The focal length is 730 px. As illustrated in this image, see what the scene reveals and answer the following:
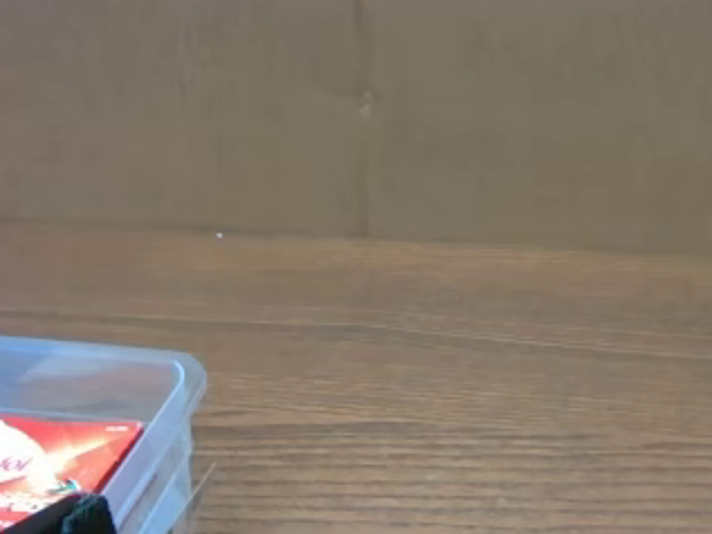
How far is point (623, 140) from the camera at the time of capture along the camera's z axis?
55.8cm

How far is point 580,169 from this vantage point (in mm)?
576

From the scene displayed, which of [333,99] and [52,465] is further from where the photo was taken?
[333,99]

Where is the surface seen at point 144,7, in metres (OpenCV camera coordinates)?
(-0.161, -0.201, 0.590)

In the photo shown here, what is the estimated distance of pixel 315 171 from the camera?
2.048ft

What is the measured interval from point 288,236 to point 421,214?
118mm

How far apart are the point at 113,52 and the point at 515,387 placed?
0.417 meters

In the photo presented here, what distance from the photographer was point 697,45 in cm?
51.6

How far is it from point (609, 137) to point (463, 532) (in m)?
0.355

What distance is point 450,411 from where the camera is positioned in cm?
41.6

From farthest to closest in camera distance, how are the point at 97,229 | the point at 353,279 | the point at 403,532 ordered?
the point at 97,229, the point at 353,279, the point at 403,532

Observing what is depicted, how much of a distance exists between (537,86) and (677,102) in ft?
0.357

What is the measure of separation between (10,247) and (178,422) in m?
0.447

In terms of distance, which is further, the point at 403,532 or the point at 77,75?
the point at 77,75

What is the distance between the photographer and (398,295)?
54.7cm

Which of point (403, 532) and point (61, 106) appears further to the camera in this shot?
point (61, 106)

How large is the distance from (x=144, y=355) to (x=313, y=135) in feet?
1.137

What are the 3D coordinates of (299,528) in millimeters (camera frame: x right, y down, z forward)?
(-25, 121, 343)

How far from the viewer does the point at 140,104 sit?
24.70 inches

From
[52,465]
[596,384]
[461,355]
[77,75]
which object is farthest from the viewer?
[77,75]

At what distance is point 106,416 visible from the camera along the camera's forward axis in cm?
31.0

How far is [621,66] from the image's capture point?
0.535 meters

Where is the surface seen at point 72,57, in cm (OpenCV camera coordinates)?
(-22.5, -16.9, 62.1)
